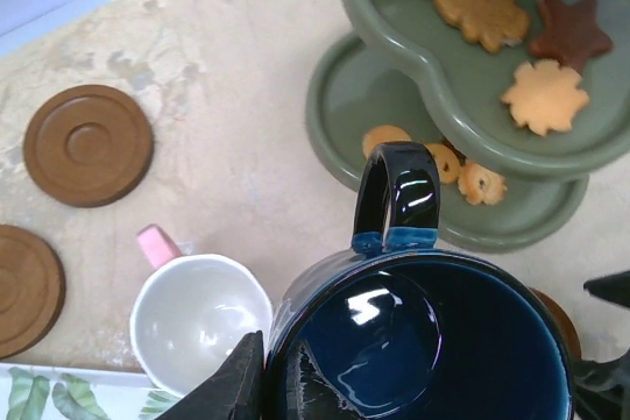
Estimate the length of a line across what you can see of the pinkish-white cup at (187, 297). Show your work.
Physical size ≈ 7.3 cm
Edge pixels: (131, 332), (241, 265)
Size in the image = sqrt((241 - 131)^2 + (332 - 265)^2) = 129 px
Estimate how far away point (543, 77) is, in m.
0.249
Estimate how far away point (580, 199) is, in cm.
37.4
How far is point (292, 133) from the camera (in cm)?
39.8
